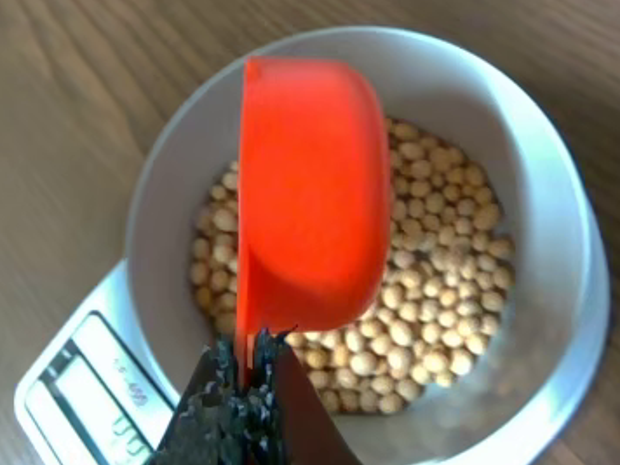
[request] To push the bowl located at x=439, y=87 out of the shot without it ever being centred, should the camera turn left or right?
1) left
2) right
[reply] 1
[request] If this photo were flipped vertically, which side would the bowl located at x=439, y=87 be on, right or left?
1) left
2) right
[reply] 2
